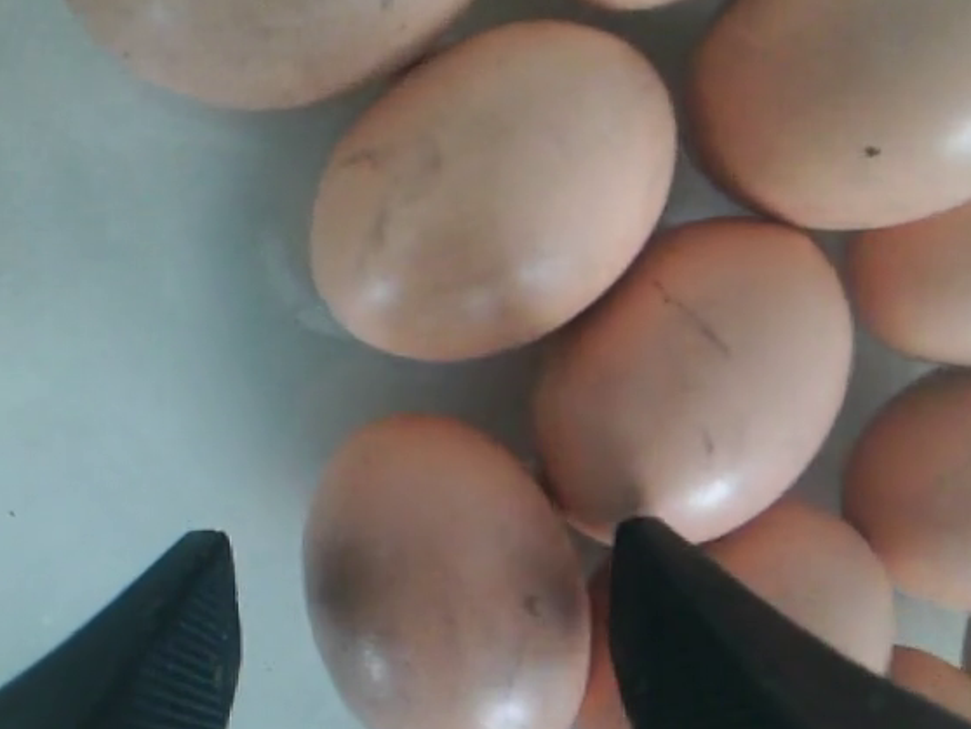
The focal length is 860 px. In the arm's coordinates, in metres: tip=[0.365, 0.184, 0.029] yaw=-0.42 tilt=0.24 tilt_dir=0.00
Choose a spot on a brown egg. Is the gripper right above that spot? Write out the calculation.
Brown egg: at (489, 199)
Spot straight below the gripper: (422, 590)
Gap right in the picture ≈ 0.007 m
Gap up in the picture ≈ 0.055 m
Picture right, in the arm's axes = (cos(yaw), sin(yaw)) = (cos(-0.42), sin(-0.42)) = (0.913, -0.408)
Picture up, in the arm's axes = (-sin(yaw), cos(yaw)) = (0.408, 0.913)
Move = gap right * picture right + gap up * picture up = 0.007 * (0.913, -0.408) + 0.055 * (0.408, 0.913) = (0.029, 0.047) m
Target = tip + move = (0.365, 0.184) + (0.029, 0.047) = (0.394, 0.231) m
Distance to move = sqrt(0.029^2 + 0.047^2) = 0.055 m
Lined up (within 0.02 m)? 0.055 >= 0.02, so no
